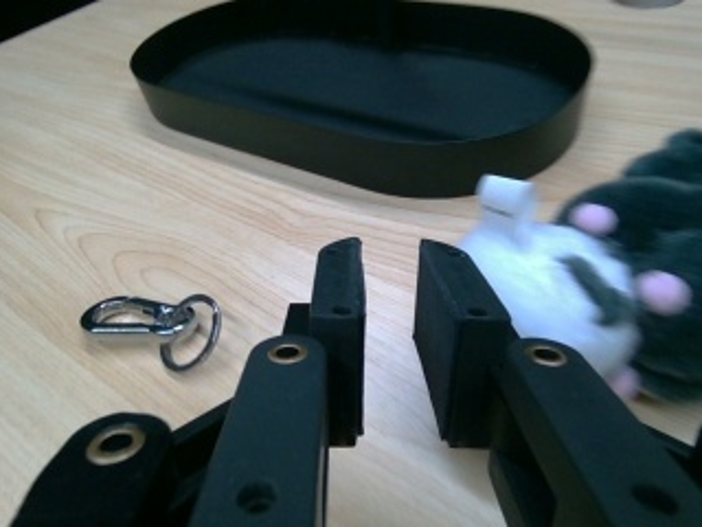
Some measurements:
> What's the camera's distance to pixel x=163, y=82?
Somewhere near 35.0 cm.
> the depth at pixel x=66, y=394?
It's 17.5 cm away.
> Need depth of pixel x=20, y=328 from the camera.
The camera is 20.1 cm from pixel x=20, y=328.
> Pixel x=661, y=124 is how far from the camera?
About 24.2 cm from the camera.
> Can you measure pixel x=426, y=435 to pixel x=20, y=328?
Around 17.4 cm.
